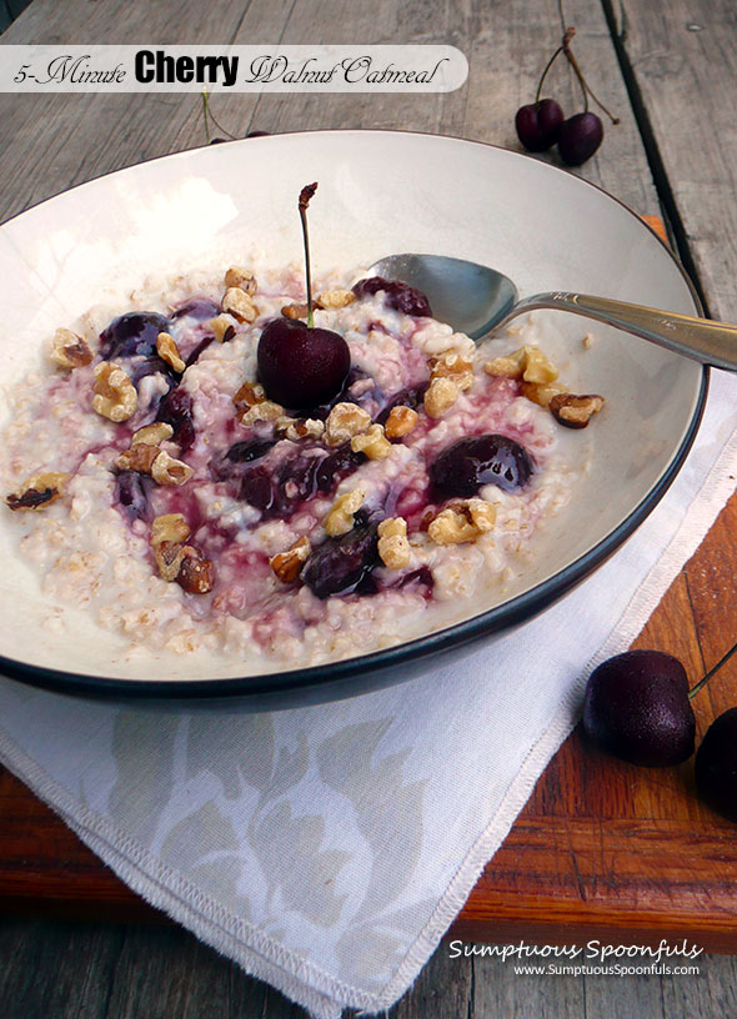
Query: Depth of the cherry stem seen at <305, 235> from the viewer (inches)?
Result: Approx. 13.4 inches.
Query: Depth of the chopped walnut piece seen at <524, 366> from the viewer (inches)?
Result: Approx. 13.8 inches.
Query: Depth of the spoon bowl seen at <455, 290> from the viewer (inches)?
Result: Approx. 15.1 inches.
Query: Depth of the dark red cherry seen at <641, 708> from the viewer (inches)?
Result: Approx. 11.8 inches.
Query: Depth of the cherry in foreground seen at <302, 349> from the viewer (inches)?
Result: Approx. 13.3 inches.
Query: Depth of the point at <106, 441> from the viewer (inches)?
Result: Approx. 13.7 inches.
